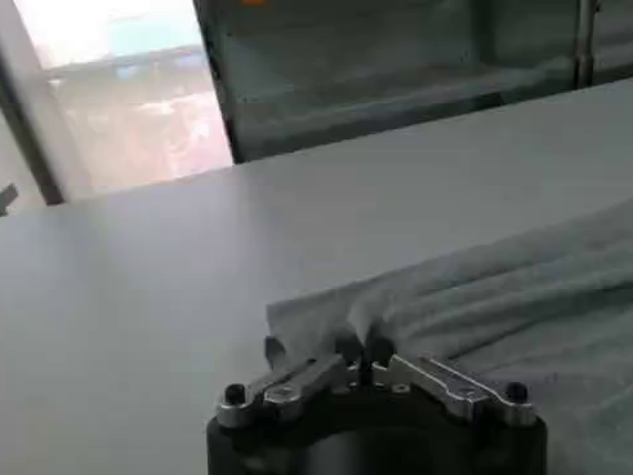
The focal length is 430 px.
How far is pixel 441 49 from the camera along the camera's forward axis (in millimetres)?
1494

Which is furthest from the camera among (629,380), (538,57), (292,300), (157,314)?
(538,57)

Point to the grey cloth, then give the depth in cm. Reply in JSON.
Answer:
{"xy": [567, 297], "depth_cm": 21.9}

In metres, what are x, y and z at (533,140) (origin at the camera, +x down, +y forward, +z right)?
(-0.113, 0.482, 0.252)

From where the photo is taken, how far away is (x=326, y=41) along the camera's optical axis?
140.4 cm

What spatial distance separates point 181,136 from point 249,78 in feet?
1.30

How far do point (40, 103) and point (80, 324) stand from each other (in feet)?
5.10

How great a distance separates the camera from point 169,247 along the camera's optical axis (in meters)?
0.38

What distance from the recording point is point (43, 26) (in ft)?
4.69

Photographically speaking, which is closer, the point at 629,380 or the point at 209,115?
the point at 629,380

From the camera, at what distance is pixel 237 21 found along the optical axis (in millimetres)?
1325

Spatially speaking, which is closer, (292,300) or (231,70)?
(292,300)

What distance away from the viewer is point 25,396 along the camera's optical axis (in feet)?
0.78

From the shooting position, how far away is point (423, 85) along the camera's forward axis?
4.068 feet

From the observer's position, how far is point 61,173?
162.3cm

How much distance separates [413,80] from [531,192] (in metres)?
1.06

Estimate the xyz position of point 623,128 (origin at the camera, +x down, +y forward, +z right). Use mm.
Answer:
(-125, 469, 352)

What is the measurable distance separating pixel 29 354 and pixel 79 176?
1.57 metres
